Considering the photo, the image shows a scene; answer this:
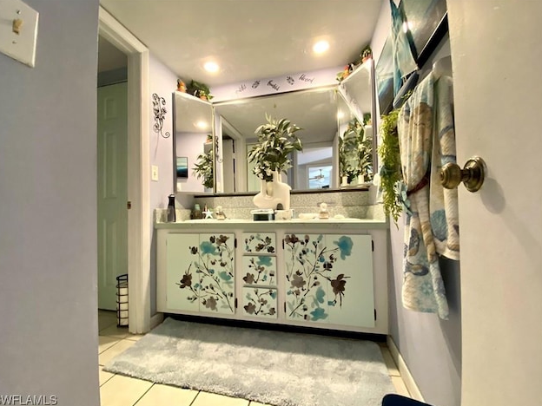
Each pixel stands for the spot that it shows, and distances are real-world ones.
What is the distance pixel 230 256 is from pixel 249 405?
33.1 inches

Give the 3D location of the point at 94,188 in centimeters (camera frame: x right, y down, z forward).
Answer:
(-44, -4, 53)

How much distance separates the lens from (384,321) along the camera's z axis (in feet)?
4.51

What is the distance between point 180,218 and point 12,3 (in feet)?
5.68

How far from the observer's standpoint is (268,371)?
3.81 ft

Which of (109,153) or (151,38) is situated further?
(109,153)

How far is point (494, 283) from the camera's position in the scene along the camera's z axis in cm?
34

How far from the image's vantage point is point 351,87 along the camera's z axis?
5.88 ft

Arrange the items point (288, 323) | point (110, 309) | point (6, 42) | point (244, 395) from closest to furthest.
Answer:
1. point (6, 42)
2. point (244, 395)
3. point (288, 323)
4. point (110, 309)

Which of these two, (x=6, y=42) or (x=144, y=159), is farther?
(x=144, y=159)

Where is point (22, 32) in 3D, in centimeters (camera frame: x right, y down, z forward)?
(-45, -31, 38)

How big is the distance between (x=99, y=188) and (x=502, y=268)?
2649 mm

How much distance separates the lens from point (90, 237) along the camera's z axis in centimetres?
51

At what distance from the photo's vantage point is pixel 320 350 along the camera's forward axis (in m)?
1.35

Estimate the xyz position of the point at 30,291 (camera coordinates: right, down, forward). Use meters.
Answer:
(-0.44, 0.16, 0.39)

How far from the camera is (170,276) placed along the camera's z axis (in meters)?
1.70

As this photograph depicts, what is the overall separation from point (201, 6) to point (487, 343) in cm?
193

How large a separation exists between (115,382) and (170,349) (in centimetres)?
31

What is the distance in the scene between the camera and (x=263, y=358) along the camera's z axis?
4.16ft

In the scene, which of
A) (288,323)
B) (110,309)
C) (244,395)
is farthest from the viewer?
(110,309)

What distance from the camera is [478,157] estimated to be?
0.38m

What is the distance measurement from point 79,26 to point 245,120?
5.53 feet

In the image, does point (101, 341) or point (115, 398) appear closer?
point (115, 398)
